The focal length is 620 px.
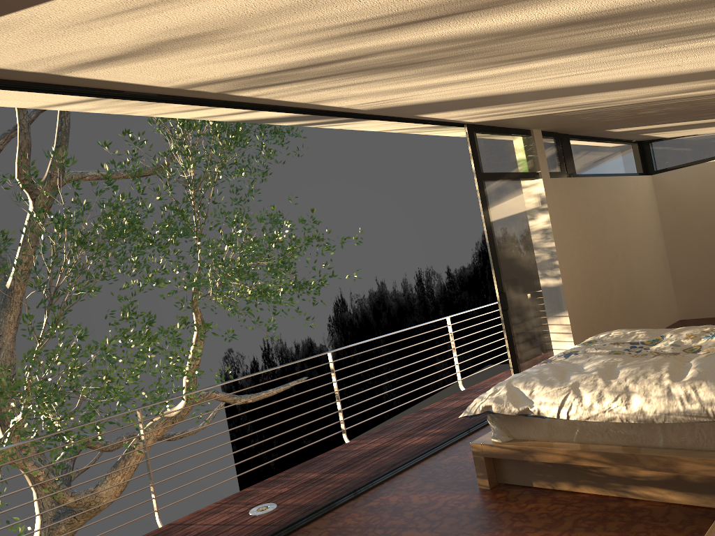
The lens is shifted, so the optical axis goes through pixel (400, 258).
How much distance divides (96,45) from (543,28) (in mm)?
1733

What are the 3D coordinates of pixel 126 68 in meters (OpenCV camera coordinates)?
(-1.19, -0.83, 2.68)

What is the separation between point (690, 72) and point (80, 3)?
10.6 ft

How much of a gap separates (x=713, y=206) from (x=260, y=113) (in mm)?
6153

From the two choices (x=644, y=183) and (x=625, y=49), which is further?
(x=644, y=183)

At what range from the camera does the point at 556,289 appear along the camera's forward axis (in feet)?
19.9

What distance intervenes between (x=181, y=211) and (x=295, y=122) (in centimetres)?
423

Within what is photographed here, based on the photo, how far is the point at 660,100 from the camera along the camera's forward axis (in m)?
4.73

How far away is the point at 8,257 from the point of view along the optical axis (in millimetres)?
11323

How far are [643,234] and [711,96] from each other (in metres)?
3.32

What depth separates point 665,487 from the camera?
2.96 metres

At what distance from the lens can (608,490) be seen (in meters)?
3.16

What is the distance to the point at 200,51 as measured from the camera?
98.4 inches

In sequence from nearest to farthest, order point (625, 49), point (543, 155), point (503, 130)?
point (625, 49) → point (503, 130) → point (543, 155)

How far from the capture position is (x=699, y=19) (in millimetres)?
2512

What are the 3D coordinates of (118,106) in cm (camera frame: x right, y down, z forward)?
(-164, -89, 359)

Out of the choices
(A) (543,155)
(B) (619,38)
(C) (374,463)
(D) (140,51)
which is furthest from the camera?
(A) (543,155)

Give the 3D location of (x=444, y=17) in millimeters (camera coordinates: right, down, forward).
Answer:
(160, -881, 2248)

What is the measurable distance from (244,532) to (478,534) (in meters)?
1.43

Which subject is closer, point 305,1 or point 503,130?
point 305,1

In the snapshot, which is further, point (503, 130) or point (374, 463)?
point (503, 130)

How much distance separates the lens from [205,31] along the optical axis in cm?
224

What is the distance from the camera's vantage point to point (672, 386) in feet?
9.63
